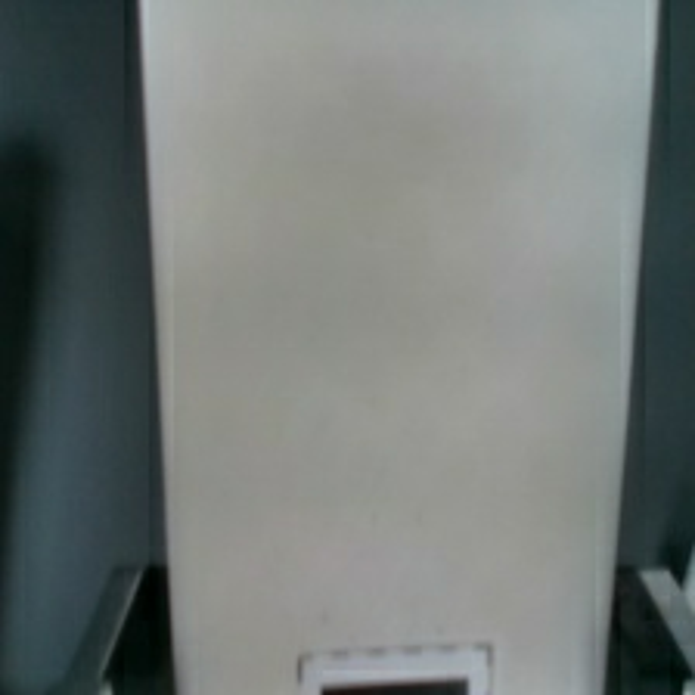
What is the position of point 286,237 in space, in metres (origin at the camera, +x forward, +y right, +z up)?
(0.062, -0.008, 0.007)

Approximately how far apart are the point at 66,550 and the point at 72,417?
0.123ft

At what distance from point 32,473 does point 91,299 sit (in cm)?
5.4

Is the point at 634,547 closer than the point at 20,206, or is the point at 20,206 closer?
the point at 20,206

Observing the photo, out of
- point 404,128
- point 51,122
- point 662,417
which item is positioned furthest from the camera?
point 662,417

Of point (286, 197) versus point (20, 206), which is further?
point (20, 206)

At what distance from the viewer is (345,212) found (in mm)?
62

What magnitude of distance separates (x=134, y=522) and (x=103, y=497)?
15mm

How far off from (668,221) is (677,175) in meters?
0.012

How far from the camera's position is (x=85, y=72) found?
0.199m

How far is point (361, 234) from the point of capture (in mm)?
62

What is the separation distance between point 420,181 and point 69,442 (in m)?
0.211

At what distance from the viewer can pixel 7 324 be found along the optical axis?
209mm

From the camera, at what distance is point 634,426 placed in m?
0.243

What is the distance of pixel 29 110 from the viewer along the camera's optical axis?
198 millimetres

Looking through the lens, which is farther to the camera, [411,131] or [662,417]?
[662,417]

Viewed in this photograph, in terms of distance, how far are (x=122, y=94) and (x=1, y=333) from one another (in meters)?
0.079

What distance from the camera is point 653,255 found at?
230 millimetres

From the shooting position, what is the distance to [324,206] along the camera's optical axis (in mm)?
62

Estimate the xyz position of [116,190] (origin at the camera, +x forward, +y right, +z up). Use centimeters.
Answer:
(20.6, -9.9, 3.6)

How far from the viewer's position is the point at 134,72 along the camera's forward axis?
20.1 cm

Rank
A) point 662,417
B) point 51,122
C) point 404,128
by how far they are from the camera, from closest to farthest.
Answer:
point 404,128 → point 51,122 → point 662,417

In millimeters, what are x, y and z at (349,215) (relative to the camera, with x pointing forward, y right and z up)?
(62, 0, 9)
